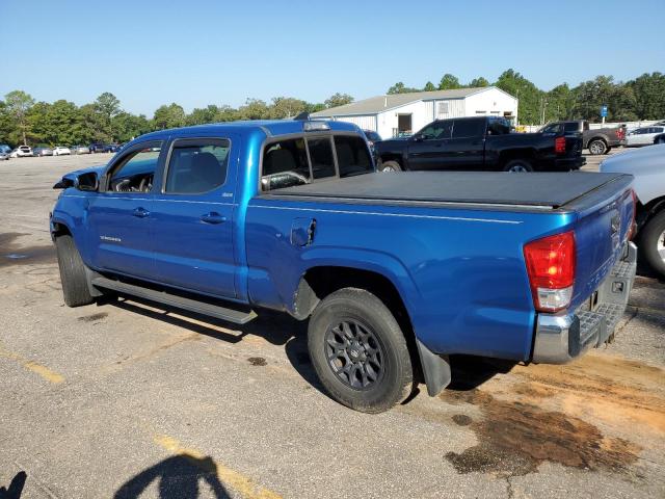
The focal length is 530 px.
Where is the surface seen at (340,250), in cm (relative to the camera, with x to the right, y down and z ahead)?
(5, 0, 323)

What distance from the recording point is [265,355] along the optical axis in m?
4.50

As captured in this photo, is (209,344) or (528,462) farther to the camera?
(209,344)

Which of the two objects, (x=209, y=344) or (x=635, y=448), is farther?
(x=209, y=344)

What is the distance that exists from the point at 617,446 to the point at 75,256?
5.36 meters

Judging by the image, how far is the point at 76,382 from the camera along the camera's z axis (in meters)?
4.14

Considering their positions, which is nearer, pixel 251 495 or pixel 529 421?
pixel 251 495

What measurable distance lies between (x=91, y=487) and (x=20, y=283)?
5.40 metres

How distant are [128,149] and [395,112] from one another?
4482cm

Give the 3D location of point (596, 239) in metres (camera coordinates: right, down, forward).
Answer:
(1.46, -0.05, 2.90)

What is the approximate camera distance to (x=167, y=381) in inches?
161

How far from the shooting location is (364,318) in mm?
3268

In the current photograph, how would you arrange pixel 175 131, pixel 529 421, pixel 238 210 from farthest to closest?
pixel 175 131 > pixel 238 210 > pixel 529 421

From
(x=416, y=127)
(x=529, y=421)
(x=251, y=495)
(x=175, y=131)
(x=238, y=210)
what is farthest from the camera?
(x=416, y=127)

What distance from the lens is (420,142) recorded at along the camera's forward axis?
14.1 m

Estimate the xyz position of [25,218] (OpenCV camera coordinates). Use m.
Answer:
(-7.88, -0.79, 13.51)

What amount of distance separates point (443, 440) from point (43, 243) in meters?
9.51

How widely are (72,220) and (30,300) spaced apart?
151 centimetres

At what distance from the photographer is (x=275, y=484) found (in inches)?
111

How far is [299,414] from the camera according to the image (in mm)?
3514

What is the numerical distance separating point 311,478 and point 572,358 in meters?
1.52

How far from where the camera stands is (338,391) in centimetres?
355

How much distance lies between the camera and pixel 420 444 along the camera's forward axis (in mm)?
3105
